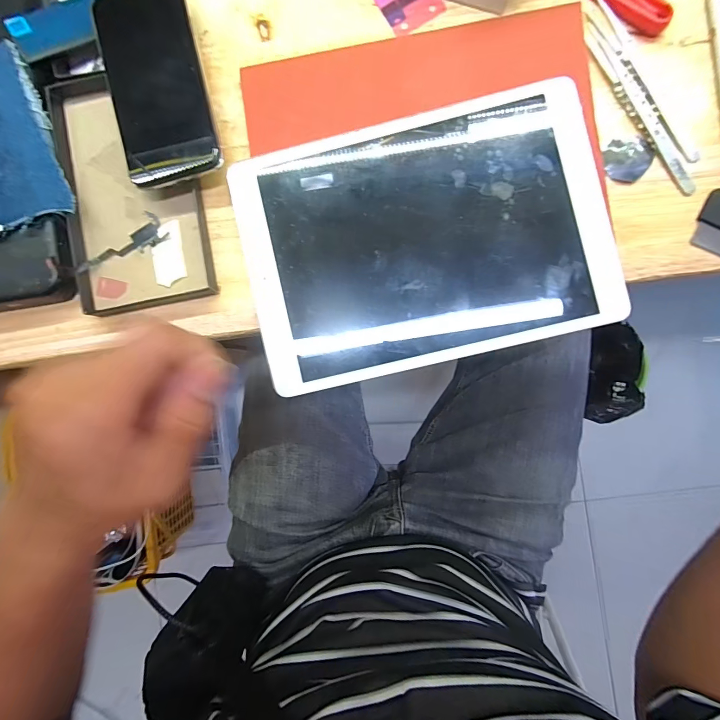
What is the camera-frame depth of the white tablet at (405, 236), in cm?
24.6
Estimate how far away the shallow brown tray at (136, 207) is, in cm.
26.3
